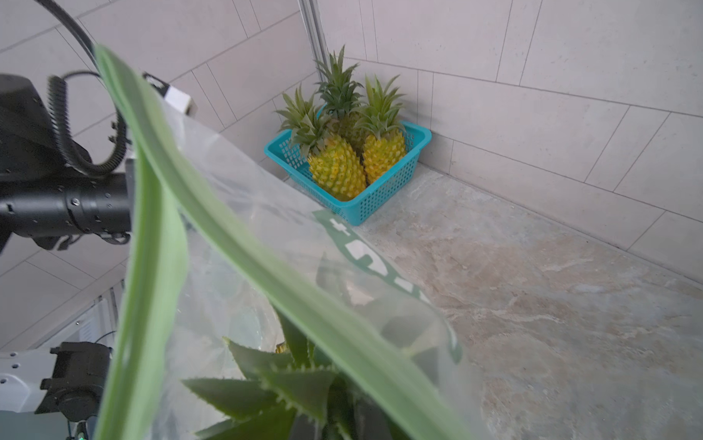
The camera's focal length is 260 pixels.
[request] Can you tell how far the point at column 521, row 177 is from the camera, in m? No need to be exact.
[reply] ~0.51 metres.
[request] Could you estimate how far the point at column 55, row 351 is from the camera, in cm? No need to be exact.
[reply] ~34 centimetres.
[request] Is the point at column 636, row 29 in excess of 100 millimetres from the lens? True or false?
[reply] True.
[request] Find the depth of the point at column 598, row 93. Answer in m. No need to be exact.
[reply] ~0.37 metres.
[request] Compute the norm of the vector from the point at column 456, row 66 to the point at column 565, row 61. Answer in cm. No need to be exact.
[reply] ~15 centimetres.
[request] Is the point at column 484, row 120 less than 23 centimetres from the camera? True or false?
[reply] False.
